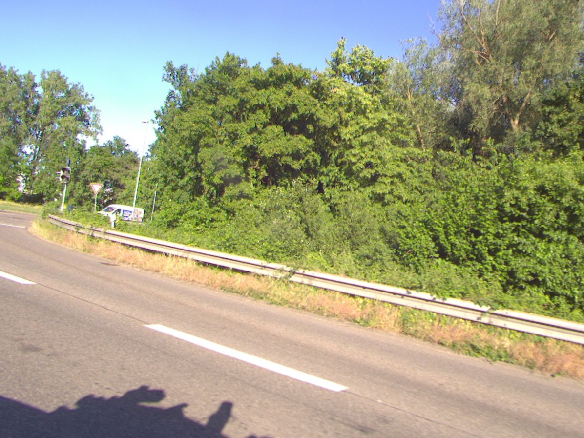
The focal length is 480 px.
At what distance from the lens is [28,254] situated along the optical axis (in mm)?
12996

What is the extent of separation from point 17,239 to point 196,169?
13.2 m

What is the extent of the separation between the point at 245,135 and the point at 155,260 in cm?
1227

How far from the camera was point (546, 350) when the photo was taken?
23.7 ft

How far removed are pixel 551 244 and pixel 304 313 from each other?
245 inches

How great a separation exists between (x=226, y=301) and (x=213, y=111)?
19337mm

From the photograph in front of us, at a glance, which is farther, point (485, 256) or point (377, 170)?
point (377, 170)

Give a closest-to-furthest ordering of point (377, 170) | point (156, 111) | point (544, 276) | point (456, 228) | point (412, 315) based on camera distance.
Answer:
point (412, 315), point (544, 276), point (456, 228), point (377, 170), point (156, 111)

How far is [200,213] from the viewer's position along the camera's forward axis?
2516 cm

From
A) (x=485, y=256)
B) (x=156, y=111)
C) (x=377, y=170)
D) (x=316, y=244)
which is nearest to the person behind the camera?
(x=485, y=256)

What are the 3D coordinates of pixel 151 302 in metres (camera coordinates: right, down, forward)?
(-2.43, 1.39, 8.63)

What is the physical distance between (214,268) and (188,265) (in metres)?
0.63

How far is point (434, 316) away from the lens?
8516 millimetres

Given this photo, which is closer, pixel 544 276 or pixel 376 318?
pixel 376 318

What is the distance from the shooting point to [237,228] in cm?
2114

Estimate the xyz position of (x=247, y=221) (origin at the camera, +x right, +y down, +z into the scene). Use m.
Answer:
(-1.58, 0.11, 17.64)

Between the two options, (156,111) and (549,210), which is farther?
(156,111)

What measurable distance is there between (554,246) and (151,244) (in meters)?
10.5

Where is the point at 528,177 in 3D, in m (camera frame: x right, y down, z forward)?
(5.76, -0.99, 11.30)

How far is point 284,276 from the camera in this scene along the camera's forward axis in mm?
10497

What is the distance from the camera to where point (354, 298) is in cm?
973

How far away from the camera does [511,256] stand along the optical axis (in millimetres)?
11326

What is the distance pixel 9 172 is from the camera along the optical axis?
3269 inches
